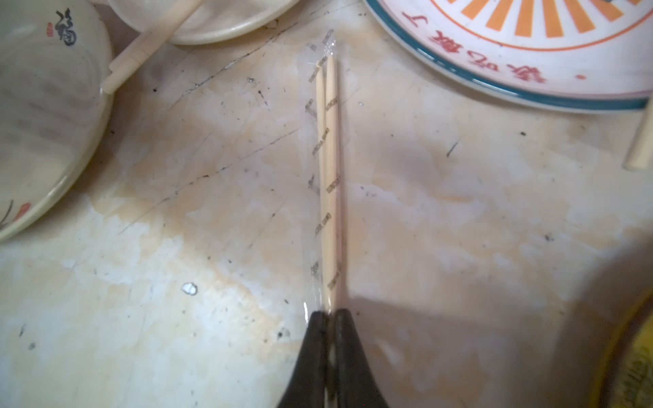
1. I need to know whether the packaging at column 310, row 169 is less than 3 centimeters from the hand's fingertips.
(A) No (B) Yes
(A) No
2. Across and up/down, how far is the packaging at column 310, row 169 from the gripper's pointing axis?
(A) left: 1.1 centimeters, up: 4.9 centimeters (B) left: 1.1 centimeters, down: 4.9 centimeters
(A) left: 1.1 centimeters, up: 4.9 centimeters
